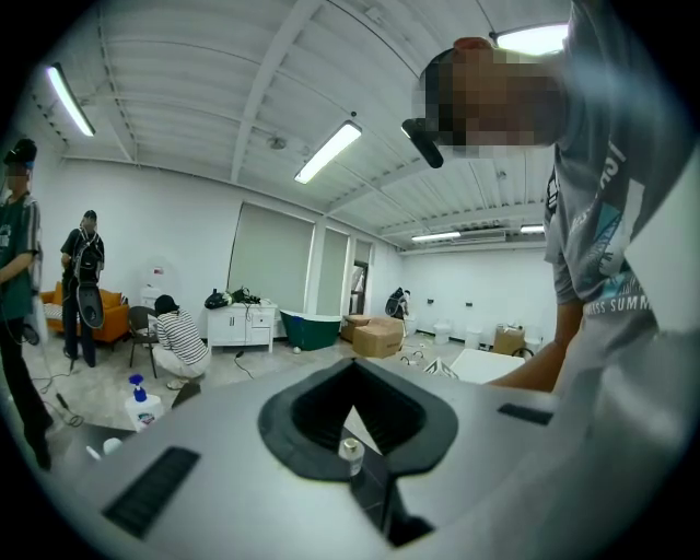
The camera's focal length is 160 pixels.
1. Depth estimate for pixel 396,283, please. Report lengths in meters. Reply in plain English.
The depth of pixel 396,283 is 5.343 meters.
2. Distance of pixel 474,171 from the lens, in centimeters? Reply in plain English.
The depth of pixel 474,171 is 166.4 centimeters.
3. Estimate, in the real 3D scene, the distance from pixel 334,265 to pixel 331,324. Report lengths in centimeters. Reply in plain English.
The 3D distance between pixel 334,265 and pixel 331,324 comes to 143.4 centimeters.
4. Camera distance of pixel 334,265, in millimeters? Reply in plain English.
From the viewpoint of this photo, pixel 334,265 is 3860 millimeters away.
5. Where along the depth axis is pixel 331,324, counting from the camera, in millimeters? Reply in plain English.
In camera coordinates, pixel 331,324 has a depth of 3059 millimeters.
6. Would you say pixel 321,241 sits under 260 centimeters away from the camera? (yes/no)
No.
